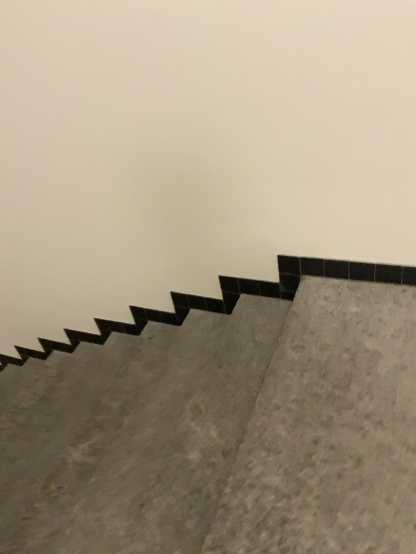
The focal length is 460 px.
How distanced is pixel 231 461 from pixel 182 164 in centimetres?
113

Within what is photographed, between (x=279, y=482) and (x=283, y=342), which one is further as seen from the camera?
(x=283, y=342)

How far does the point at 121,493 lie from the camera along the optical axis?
1654 millimetres

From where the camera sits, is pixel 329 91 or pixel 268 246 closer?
pixel 329 91

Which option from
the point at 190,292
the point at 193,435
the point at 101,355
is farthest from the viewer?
the point at 101,355

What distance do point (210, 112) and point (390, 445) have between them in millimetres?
1245

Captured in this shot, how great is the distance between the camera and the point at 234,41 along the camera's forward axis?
1489 mm

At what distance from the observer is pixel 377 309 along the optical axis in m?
1.75

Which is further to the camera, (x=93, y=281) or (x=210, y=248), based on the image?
(x=93, y=281)

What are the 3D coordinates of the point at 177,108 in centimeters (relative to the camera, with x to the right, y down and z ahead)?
(-11, -60, 172)

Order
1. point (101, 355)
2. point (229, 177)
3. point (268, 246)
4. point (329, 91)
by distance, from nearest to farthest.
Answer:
point (329, 91) → point (229, 177) → point (268, 246) → point (101, 355)

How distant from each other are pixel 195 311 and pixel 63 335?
1177 mm

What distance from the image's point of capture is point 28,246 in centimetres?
263

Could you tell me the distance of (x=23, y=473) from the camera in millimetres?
2186

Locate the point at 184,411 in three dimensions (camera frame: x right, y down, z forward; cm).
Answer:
(-9, 54, 179)

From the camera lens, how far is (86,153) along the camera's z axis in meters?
2.02

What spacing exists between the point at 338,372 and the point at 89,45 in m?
1.46

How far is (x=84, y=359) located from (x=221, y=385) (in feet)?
4.45

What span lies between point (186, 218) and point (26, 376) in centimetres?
191

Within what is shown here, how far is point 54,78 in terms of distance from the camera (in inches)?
72.2

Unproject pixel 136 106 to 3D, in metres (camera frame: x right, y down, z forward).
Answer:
(-0.27, -0.63, 1.77)

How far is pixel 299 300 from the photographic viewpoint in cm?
186

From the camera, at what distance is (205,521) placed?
140 cm
